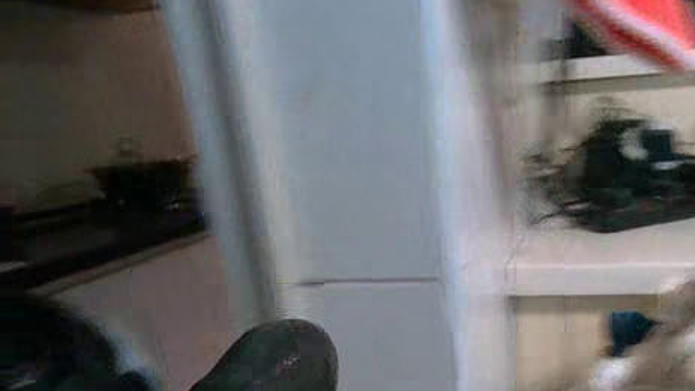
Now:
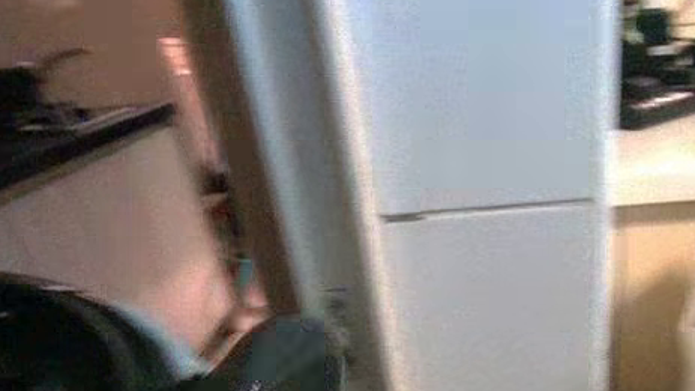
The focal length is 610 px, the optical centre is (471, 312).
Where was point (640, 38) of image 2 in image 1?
[642, 154]
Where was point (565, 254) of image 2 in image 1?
[422, 320]
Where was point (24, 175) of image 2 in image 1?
[153, 242]
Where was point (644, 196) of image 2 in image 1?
[580, 288]
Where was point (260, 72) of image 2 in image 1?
[208, 182]
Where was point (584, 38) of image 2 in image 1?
[420, 166]
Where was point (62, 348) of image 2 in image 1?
[51, 343]
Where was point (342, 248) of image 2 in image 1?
[263, 302]
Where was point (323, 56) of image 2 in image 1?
[247, 173]
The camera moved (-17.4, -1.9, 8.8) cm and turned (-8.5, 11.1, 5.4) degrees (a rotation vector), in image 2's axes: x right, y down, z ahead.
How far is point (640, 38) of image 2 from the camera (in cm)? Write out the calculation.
Match in image 1: (642, 154)
Lens distortion: small
Corrected for the turn = (642, 154) rotated by (8.5, -11.1, -5.4) degrees = (505, 49)
Disparity in x = 505 - 640 = -135 px
Pixels from centre = 505 - 471 = 34 px
Depth = (focal length * move right - pixels from centre * move ahead) / disparity = (610 * (-17.4) - 34 * 8.8) / (-135) = (-10614 - 299.2) / (-135) = -10913.2 / (-135) = 80.8 cm
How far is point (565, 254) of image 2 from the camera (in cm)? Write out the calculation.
Match in image 1: (422, 320)
Lens distortion: small
Corrected for the turn = (422, 320) rotated by (8.5, -11.1, -5.4) degrees = (295, 238)
Disparity in x = 295 - 565 = -270 px
Pixels from centre = 295 - 471 = -176 px
Depth = (focal length * move right - pixels from centre * move ahead) / disparity = (610 * (-17.4) - (-176) * 8.8) / (-270) = (-10614 - (-1548.8)) / (-270) = -9065.2 / (-270) = 33.6 cm
